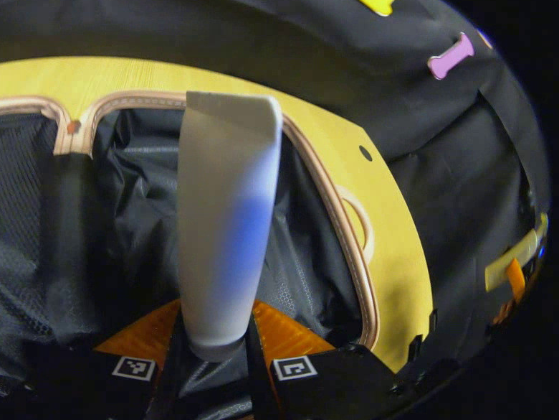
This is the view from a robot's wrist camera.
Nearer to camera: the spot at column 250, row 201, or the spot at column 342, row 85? I'd say the spot at column 250, row 201.
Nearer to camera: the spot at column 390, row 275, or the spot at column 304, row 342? I'd say the spot at column 304, row 342.
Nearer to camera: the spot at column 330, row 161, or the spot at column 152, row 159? I'd say the spot at column 152, row 159.
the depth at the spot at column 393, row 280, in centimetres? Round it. I'd estimate 41 cm.
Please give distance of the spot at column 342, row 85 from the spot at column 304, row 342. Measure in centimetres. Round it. Roughly 54 cm in a straight line.
